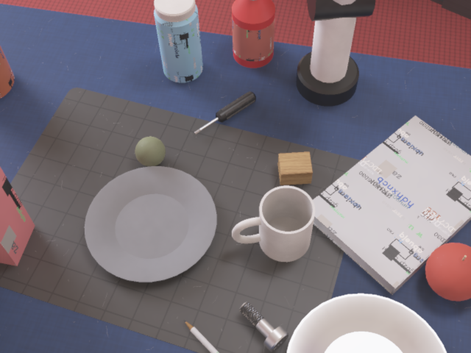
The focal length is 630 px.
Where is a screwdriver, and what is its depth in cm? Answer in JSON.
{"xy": [232, 109], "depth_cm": 94.0}
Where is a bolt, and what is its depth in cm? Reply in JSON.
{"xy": [265, 327], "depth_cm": 75.0}
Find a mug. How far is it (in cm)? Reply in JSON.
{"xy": [281, 216], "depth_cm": 85.2}
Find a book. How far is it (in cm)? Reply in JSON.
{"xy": [398, 203], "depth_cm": 84.2}
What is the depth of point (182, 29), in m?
0.896
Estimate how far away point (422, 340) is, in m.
0.744
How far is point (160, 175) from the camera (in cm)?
88.3
